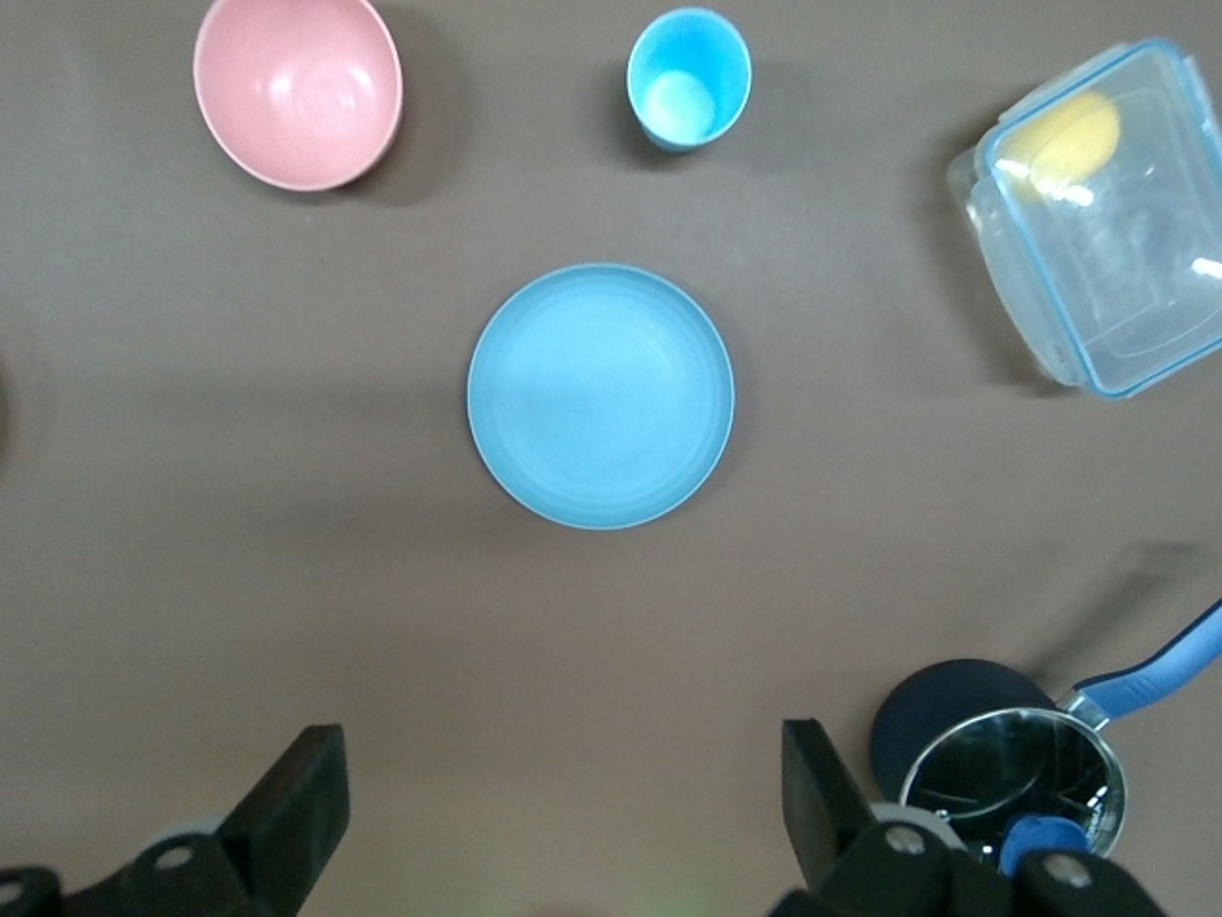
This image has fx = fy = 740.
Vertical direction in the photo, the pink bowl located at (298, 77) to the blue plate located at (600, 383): down.
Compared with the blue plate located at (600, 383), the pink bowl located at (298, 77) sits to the left in the photo.
